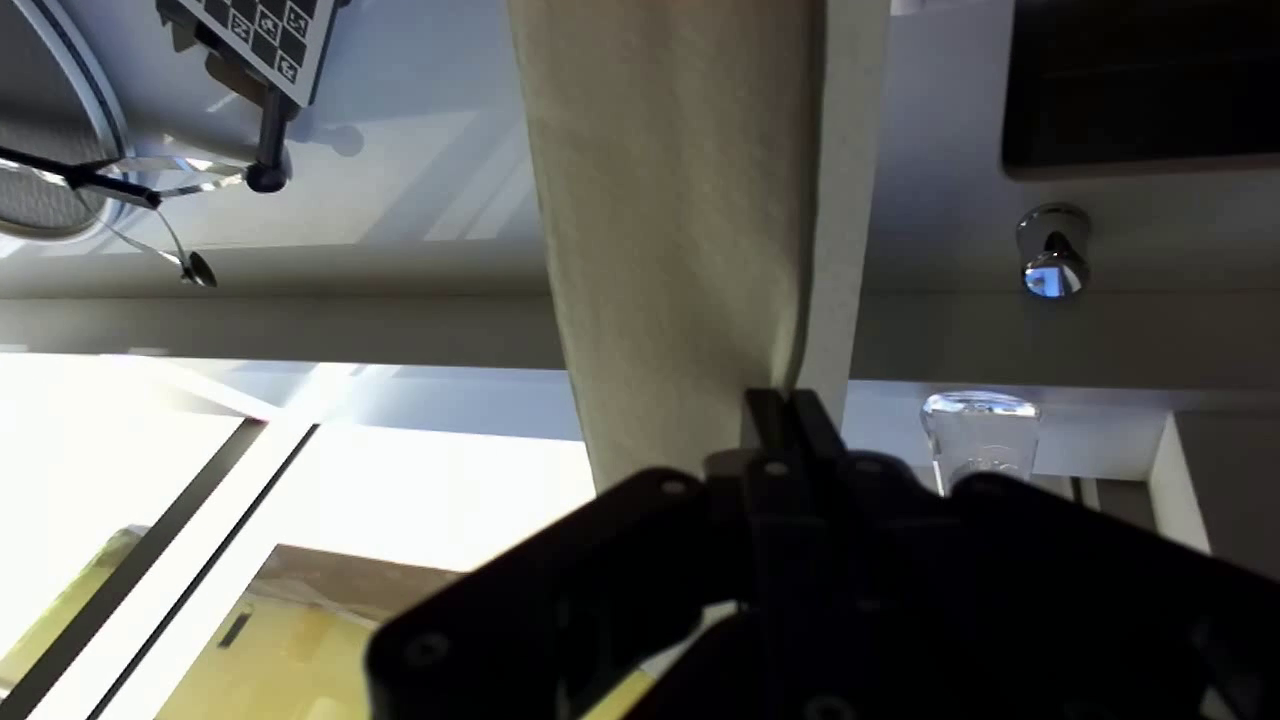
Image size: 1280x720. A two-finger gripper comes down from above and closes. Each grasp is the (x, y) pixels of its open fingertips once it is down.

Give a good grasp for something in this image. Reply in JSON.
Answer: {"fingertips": [[1004, 261], [1102, 242]]}

